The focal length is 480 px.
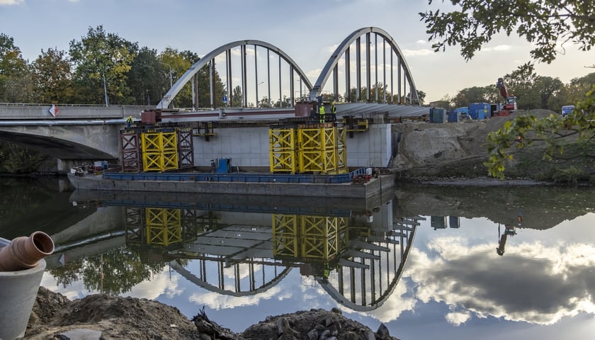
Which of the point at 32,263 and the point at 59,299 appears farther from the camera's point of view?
the point at 59,299

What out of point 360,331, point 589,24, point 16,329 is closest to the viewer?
point 589,24

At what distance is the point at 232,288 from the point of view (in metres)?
14.5

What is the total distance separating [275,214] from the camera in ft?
87.0

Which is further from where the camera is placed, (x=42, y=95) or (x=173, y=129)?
(x=42, y=95)

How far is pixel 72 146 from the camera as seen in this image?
143ft

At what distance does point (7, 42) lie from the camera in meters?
61.4

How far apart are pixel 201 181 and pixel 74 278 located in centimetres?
1729

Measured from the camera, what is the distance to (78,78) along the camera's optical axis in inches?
2222

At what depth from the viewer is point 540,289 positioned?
13.2 metres

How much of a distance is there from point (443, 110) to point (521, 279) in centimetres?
3687

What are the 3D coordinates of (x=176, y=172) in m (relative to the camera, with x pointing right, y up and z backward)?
(-9.50, -0.19, -37.91)

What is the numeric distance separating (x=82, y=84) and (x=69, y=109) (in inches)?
709

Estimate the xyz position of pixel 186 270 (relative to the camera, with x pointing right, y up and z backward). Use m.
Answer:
(-3.92, -3.54, -17.03)

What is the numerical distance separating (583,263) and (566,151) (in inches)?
854

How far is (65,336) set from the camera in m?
5.95

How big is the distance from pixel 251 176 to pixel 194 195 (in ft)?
14.3

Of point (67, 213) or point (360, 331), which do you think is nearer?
point (360, 331)

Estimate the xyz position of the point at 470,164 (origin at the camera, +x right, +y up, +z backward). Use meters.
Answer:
(12.91, 0.40, -35.94)

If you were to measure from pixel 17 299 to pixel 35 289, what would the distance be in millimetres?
300

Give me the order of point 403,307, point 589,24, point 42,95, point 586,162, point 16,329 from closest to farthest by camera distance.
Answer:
point 589,24 < point 16,329 < point 403,307 < point 586,162 < point 42,95

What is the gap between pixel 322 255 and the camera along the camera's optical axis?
18.3 metres

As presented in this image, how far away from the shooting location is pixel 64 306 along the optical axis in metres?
8.08
